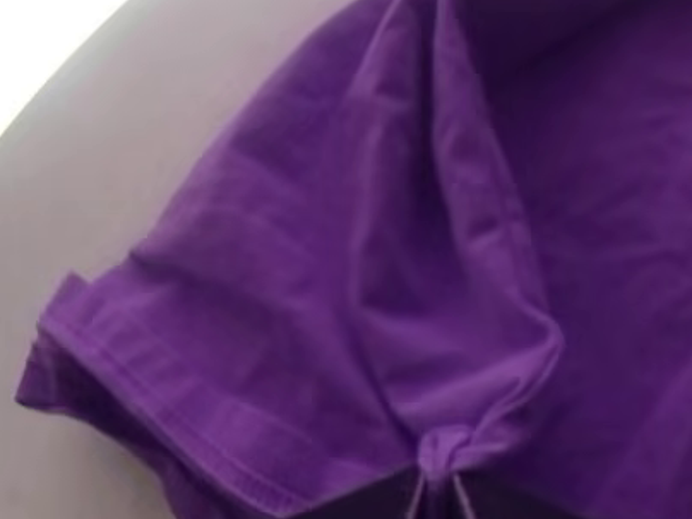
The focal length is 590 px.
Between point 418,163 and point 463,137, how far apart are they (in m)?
0.01

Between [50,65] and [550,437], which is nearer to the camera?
[550,437]

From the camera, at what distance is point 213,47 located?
26.2cm

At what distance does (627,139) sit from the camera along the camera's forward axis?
166 mm

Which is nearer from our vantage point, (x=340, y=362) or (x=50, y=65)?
(x=340, y=362)

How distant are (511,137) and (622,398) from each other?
8.9 centimetres

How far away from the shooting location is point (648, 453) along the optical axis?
128 mm

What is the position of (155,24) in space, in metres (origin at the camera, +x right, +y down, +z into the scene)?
(-0.105, -0.127, 0.291)

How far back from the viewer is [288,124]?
0.19 meters

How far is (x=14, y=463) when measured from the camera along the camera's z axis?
20.5 centimetres

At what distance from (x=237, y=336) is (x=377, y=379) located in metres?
0.04

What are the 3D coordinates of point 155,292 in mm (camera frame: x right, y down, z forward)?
(-61, 9, 181)

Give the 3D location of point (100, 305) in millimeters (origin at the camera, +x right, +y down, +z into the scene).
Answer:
(-80, 13, 180)

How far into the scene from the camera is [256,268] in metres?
0.17

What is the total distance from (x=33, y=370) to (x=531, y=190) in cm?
17.5

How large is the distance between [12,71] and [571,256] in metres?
0.42

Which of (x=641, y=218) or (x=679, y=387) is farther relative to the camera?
(x=641, y=218)

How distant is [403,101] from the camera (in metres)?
0.16

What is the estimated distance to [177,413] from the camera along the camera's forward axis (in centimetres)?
15.4

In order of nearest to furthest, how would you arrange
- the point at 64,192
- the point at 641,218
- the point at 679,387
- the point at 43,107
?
the point at 679,387 → the point at 641,218 → the point at 64,192 → the point at 43,107

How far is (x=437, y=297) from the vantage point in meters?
0.15

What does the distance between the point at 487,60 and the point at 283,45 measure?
0.10 metres

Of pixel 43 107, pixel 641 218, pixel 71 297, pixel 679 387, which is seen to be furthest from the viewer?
pixel 43 107
